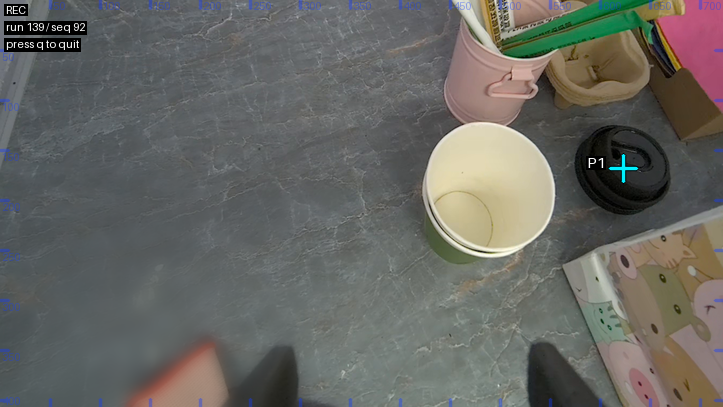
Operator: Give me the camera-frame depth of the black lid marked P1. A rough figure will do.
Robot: Approx. 36 cm
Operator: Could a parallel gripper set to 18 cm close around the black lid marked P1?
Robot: Yes
